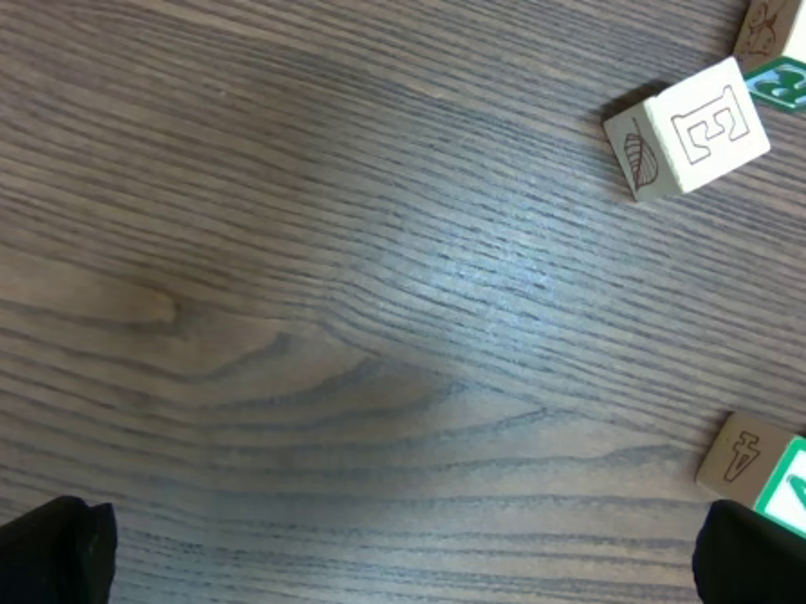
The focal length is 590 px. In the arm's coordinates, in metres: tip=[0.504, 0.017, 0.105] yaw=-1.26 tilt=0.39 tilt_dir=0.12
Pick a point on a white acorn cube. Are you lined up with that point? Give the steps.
White acorn cube: at (687, 136)
Going straight down, the gripper lands at: (356, 400)
Error right in the image ≈ 0.096 m
Error up in the image ≈ 0.085 m
Image right, in the arm's axes = (cos(yaw), sin(yaw)) = (cos(-1.26), sin(-1.26)) = (0.306, -0.952)
Image up, in the arm's axes = (-sin(yaw), cos(yaw)) = (0.952, 0.306)
Move = error right × image right + error up × image up = 0.096 × (0.306, -0.952) + 0.085 × (0.952, 0.306) = (0.110, -0.065) m
Target = tip + move = (0.504, 0.017) + (0.110, -0.065) = (0.614, -0.048) m
Distance to move = √(0.110² + (-0.065)²) = 0.128 m
Lined up (within 0.02 m)? 0.128 ≥ 0.02, so no
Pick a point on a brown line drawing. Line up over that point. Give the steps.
Brown line drawing: at (747, 451)
Going straight down, the gripper lands at: (356, 400)
Error right in the image ≈ 0.132 m
Error up in the image ≈ -0.015 m
Image right, in the arm's axes = (cos(yaw), sin(yaw)) = (cos(-1.26), sin(-1.26)) = (0.306, -0.952)
Image up, in the arm's axes = (-sin(yaw), cos(yaw)) = (0.952, 0.306)
Move = error right × image right + error up × image up = 0.132 × (0.306, -0.952) + (-0.015) × (0.952, 0.306) = (0.026, -0.130) m
Target = tip + move = (0.504, 0.017) + (0.026, -0.130) = (0.530, -0.113) m
Distance to move = √(0.026² + (-0.130)²) = 0.133 m
Lined up before moving (within 0.02 m)? 0.133 ≥ 0.02, so no
